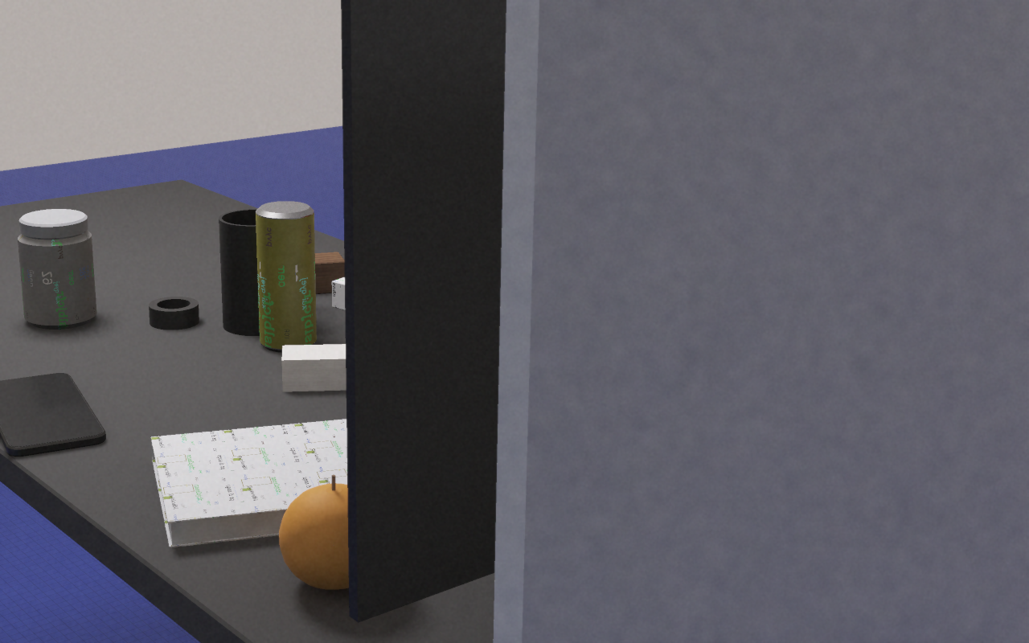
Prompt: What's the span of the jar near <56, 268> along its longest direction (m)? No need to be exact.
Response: 0.1 m

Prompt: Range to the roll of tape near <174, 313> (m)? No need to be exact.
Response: 1.5 m

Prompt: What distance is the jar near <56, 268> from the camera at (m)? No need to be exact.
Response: 1.4 m

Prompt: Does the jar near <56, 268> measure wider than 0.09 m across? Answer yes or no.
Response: No

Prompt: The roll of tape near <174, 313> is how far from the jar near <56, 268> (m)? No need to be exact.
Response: 0.1 m

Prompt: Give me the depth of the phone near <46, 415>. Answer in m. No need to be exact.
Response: 1.2 m

